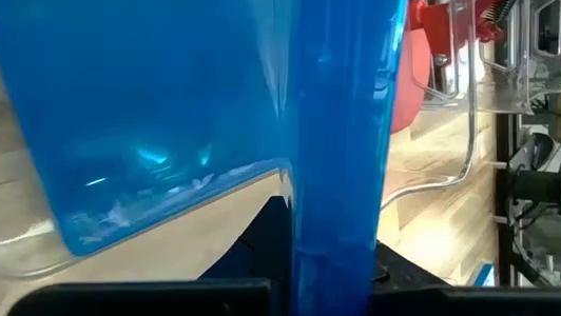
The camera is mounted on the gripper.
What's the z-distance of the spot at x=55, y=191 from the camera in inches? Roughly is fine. 6 inches
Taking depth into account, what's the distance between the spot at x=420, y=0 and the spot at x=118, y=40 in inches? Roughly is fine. 11 inches
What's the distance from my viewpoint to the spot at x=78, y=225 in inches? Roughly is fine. 6 inches
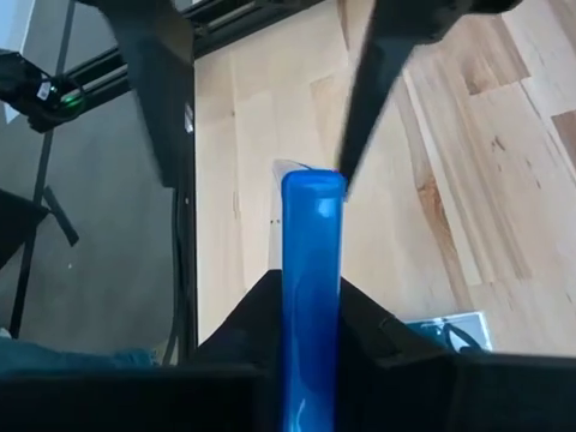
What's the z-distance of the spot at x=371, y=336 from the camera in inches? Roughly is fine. 3 inches
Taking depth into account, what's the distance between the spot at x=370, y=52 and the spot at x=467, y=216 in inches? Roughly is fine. 8 inches
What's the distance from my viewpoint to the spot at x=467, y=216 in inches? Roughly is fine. 12 inches
